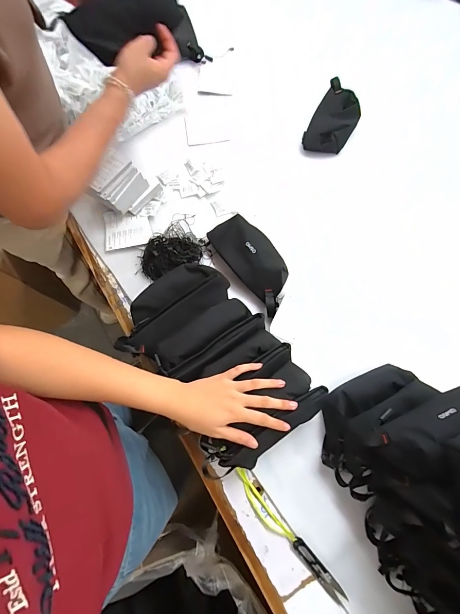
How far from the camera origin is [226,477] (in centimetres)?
49.4

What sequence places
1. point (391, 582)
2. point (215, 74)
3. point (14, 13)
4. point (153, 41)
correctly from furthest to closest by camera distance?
1. point (215, 74)
2. point (153, 41)
3. point (391, 582)
4. point (14, 13)

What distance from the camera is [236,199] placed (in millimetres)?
655

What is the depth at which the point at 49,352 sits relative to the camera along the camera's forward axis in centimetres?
33.1

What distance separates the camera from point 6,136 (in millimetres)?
349

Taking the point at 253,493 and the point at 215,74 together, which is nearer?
the point at 253,493

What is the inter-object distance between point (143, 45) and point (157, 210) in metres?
0.273

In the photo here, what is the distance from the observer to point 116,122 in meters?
0.472

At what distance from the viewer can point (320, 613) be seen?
441 mm

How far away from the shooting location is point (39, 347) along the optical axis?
325mm

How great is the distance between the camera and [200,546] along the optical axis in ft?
1.975

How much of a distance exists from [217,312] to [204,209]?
271 millimetres

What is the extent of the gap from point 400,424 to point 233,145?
0.672 metres

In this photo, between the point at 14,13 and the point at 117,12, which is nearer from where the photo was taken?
the point at 14,13

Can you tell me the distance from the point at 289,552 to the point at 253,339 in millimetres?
334

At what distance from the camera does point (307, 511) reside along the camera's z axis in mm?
475

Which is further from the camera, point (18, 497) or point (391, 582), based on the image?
point (391, 582)

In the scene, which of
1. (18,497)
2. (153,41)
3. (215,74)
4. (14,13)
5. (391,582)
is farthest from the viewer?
(215,74)

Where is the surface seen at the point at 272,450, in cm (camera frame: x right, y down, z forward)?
(7.3, 24.2, 50.5)

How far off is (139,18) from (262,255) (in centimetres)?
47.9

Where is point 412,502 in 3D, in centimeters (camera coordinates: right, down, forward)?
(23.1, 24.8, 37.7)

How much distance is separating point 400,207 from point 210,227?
18.95 inches

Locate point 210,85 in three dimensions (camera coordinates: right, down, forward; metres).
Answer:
(-0.051, -0.590, 0.794)
